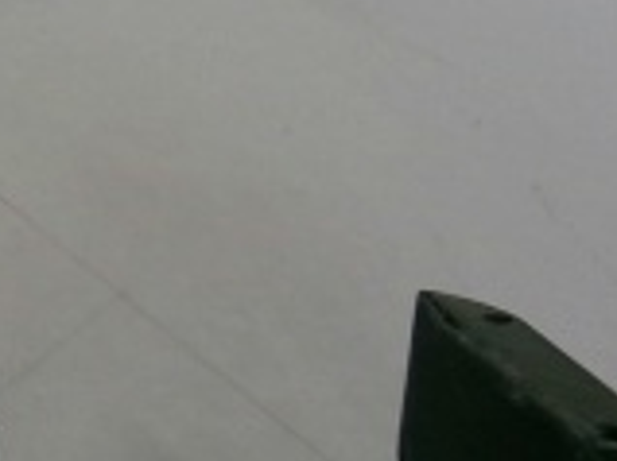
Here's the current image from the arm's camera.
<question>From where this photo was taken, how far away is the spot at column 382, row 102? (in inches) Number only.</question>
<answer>8.3</answer>
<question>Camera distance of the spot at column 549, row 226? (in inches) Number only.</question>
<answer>7.7</answer>
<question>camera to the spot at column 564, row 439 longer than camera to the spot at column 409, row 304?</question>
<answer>nope</answer>
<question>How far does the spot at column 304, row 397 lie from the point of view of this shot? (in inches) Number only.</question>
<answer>6.0</answer>
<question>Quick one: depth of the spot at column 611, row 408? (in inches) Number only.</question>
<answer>3.1</answer>
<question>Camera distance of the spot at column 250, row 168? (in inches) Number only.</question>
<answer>7.4</answer>
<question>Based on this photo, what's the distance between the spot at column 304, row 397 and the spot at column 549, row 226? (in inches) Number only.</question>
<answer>2.9</answer>
